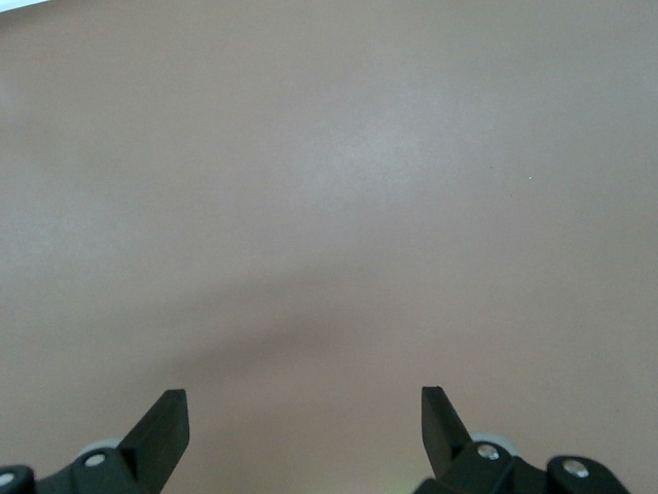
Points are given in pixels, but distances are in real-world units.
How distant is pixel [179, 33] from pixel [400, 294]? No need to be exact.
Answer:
54 centimetres
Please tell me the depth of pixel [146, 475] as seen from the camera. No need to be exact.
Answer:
12 centimetres
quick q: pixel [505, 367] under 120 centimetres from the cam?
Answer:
yes
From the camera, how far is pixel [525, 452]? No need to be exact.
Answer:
70 centimetres
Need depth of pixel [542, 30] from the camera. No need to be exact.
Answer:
62 centimetres
